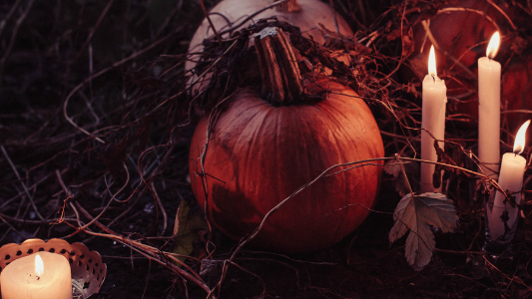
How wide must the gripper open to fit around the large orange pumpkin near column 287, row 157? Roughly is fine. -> 176 millimeters
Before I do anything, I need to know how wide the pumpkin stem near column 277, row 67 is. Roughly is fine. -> 32 millimeters
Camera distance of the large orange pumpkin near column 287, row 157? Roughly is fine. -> 649 millimeters
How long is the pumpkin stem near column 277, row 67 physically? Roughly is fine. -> 73 millimeters
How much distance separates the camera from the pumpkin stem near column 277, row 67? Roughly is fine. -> 660 millimeters
